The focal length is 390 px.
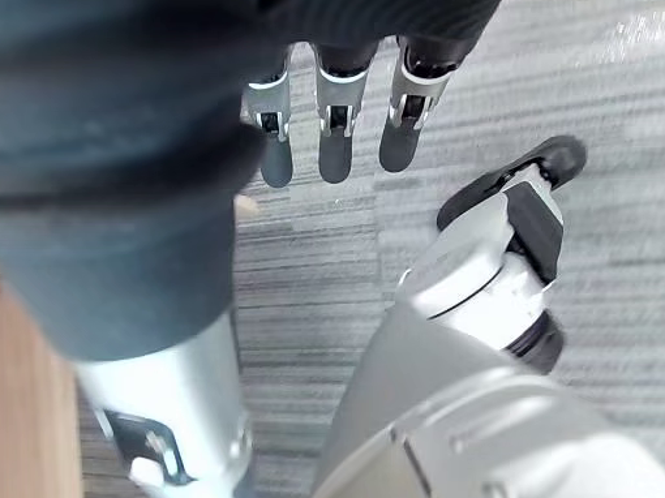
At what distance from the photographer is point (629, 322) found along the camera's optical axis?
546 mm

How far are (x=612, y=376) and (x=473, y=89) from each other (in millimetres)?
428

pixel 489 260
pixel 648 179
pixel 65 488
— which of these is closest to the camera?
pixel 489 260

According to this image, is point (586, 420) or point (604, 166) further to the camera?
point (604, 166)

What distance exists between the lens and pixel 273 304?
0.634 meters

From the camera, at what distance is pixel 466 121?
1.954ft

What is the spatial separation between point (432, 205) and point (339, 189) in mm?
140

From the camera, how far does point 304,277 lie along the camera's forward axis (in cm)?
62.7

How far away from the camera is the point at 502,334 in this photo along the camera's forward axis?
0.889ft

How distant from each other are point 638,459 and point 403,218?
485mm

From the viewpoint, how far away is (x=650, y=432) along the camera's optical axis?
1.750ft

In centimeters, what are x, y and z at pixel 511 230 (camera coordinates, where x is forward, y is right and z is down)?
(29.8, 12.7, -1.3)

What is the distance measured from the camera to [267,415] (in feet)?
2.044

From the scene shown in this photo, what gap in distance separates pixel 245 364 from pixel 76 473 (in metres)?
0.424

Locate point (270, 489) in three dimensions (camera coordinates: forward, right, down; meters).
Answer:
(0.615, -0.100, 0.390)

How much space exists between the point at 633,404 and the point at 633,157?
0.320m

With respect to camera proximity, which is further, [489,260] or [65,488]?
[65,488]

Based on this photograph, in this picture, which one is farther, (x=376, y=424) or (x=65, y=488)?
(x=65, y=488)

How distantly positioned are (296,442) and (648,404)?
47.7 centimetres

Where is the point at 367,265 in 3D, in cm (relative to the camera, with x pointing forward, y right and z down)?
(61.0, 5.1, 2.5)

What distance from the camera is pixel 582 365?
0.551 m

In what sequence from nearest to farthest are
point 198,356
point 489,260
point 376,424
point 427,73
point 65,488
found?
point 198,356 → point 427,73 → point 376,424 → point 489,260 → point 65,488

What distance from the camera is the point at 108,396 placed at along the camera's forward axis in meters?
0.069
